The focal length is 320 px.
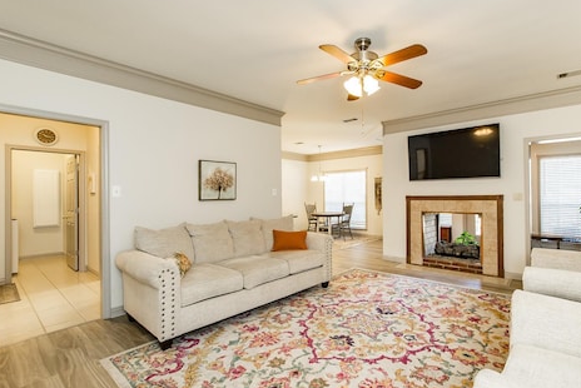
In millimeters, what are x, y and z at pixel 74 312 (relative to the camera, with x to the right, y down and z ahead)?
(-2210, 1234, 3639)

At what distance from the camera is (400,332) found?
8.89 ft

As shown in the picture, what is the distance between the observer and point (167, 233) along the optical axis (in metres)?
3.48

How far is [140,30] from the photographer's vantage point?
9.05 feet

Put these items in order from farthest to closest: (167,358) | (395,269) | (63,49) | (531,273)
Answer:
1. (395,269)
2. (63,49)
3. (167,358)
4. (531,273)

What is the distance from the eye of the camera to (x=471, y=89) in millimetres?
3829

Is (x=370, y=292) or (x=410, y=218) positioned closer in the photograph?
(x=370, y=292)

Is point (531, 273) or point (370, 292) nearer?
point (531, 273)

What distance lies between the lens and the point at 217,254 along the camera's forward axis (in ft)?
12.1

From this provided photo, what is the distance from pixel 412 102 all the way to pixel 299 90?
164 centimetres

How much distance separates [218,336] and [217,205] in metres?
1.87

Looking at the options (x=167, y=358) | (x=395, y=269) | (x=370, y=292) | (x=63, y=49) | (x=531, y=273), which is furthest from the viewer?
(x=395, y=269)

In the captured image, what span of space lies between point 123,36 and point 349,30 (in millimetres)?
1889

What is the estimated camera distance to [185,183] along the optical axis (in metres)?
4.04

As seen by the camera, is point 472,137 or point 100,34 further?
point 472,137

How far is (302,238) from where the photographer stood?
417 cm

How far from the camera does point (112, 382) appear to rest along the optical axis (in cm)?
227

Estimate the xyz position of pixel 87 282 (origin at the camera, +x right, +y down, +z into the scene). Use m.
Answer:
(-2.77, 1.23, 4.83)

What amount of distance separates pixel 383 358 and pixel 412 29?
2558 millimetres

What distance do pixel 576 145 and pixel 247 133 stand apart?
19.3 ft

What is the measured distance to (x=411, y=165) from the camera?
5178mm

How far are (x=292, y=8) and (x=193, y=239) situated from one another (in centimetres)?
249

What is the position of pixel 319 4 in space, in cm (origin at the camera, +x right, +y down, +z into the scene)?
(22, -132, 224)
